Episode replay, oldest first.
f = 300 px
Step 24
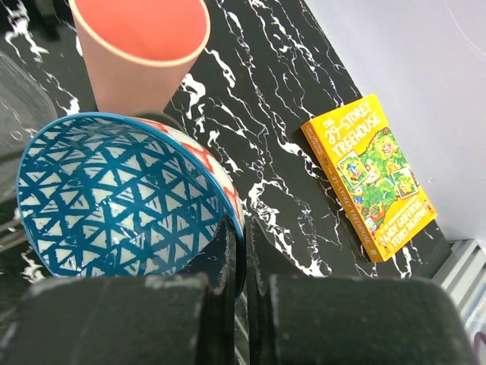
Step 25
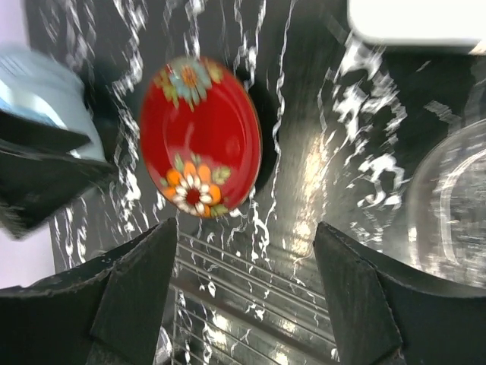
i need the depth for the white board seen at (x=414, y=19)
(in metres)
0.173 metres

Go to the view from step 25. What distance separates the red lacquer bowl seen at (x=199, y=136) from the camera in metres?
0.309 metres

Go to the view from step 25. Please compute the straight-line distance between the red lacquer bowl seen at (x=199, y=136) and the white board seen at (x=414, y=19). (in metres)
0.206 metres

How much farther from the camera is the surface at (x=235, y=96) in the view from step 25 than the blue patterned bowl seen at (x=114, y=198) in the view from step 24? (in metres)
0.090 metres

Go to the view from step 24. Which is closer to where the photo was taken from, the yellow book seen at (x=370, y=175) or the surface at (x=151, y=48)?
the surface at (x=151, y=48)

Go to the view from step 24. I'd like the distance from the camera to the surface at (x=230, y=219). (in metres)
0.124 metres

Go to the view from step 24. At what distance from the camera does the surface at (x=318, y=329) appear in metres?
0.032 metres

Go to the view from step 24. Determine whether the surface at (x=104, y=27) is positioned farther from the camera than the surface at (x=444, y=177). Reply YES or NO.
NO

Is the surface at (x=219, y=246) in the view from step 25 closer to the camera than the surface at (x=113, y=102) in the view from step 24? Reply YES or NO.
NO

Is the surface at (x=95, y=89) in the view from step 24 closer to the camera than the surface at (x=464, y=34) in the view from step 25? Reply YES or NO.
NO

